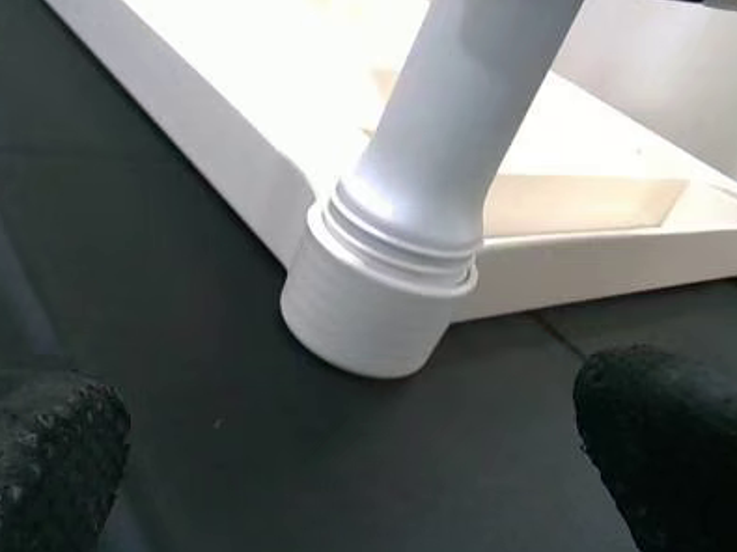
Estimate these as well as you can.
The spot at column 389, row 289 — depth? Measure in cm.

22.3 cm

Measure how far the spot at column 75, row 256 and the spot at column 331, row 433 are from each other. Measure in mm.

100 mm

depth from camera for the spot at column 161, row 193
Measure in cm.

29.7 cm

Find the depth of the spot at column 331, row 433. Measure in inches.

8.5 in

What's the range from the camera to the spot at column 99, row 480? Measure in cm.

8.6 cm

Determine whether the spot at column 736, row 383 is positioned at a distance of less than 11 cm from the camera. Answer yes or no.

Yes

